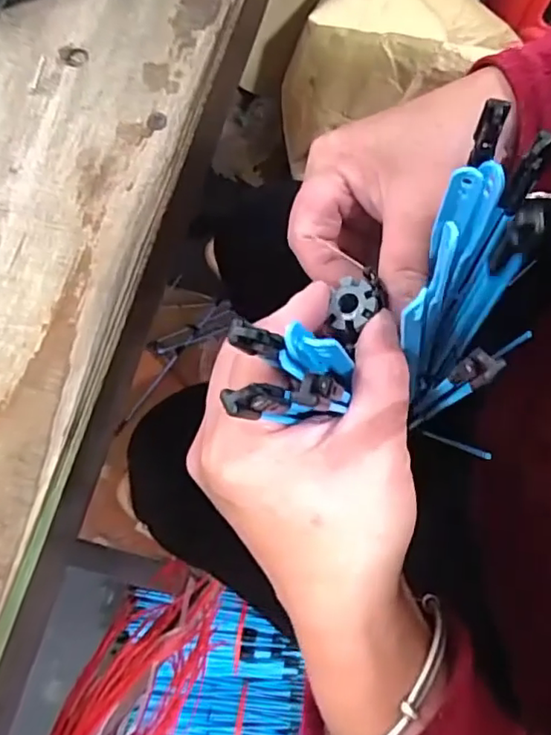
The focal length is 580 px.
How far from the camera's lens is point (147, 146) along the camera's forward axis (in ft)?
0.821

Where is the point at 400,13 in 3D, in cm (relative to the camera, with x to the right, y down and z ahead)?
(14.6, -41.6, 62.2)

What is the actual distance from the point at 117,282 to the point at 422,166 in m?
0.133

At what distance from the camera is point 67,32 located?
263 millimetres

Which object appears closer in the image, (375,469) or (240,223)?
(375,469)

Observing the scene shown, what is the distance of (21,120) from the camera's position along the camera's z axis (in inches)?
10.26

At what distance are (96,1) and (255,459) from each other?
225mm

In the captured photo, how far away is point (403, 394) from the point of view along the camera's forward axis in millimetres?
202

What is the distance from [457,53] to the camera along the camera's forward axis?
53.1cm

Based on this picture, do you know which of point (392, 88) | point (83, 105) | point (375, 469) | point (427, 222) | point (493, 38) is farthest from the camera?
point (493, 38)

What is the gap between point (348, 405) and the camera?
0.658 ft

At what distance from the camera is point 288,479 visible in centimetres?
19.1

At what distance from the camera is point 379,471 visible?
19.4 cm

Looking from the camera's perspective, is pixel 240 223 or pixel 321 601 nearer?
pixel 321 601

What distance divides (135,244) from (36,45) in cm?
10.8

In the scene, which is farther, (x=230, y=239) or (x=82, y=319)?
(x=230, y=239)

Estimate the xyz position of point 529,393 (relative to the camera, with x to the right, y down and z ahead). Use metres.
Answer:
(0.133, 0.013, 0.294)

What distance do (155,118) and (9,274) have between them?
0.291ft

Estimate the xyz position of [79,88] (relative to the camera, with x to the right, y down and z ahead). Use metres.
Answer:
(-0.087, -0.126, 0.258)

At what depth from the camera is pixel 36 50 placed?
0.263 m

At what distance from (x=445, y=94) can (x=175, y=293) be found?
2.919 ft

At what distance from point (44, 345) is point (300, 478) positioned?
0.121 meters

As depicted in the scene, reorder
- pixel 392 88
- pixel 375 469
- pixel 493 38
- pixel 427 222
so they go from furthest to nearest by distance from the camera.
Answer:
pixel 493 38, pixel 392 88, pixel 427 222, pixel 375 469
